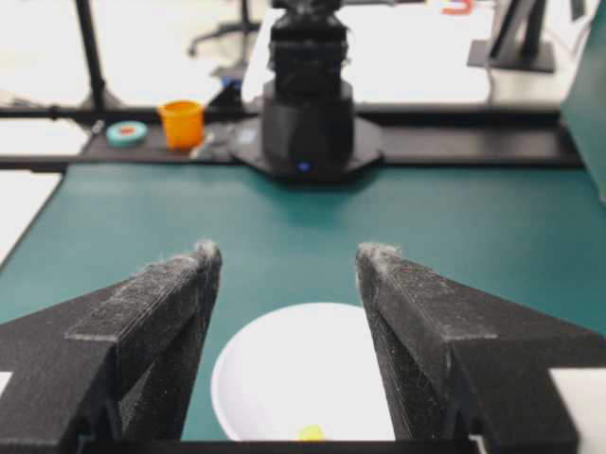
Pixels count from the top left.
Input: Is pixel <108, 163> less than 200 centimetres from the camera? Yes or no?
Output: yes
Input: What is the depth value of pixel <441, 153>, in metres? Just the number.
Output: 0.817
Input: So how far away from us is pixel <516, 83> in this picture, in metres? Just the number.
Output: 1.060
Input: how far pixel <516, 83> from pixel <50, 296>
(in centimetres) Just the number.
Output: 83.8
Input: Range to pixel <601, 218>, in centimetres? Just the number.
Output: 69.6
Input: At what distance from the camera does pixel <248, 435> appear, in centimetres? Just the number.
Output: 40.3
